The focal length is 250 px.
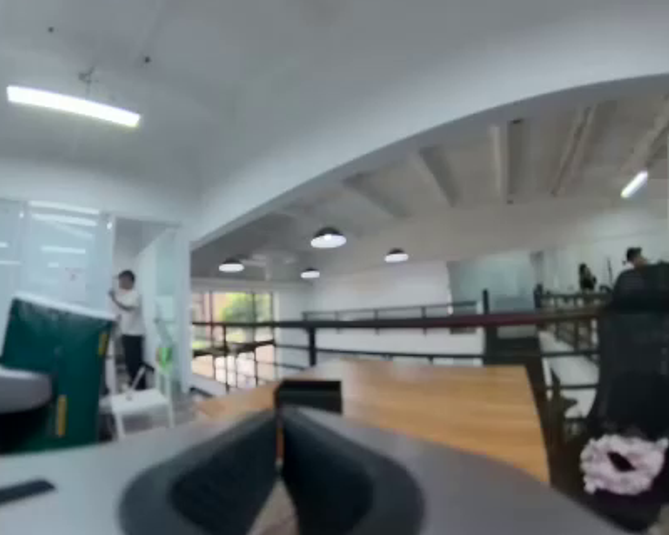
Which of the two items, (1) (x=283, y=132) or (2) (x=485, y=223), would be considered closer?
(1) (x=283, y=132)

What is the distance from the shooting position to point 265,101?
2.61 m

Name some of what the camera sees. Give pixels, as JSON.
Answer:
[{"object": "packet", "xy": [52, 371]}]

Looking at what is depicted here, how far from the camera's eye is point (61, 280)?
5.741 feet

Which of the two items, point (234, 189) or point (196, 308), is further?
point (196, 308)

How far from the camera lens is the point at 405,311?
7.30m

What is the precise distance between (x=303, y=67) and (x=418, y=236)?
5776mm

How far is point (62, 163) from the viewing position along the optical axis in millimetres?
1917

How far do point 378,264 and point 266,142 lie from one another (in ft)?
19.04

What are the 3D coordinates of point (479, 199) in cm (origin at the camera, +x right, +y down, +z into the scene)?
(388.7, -180.7, 648.1)

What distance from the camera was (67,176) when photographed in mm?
1965

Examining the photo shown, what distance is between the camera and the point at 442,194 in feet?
20.03

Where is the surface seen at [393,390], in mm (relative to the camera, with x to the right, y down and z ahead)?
(241, 465, 914)

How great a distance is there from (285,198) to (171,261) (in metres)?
2.05

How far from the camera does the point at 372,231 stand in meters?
7.98

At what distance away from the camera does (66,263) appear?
1.83 meters

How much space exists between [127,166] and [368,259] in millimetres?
6666

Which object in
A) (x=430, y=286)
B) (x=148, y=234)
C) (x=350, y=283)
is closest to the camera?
(x=148, y=234)
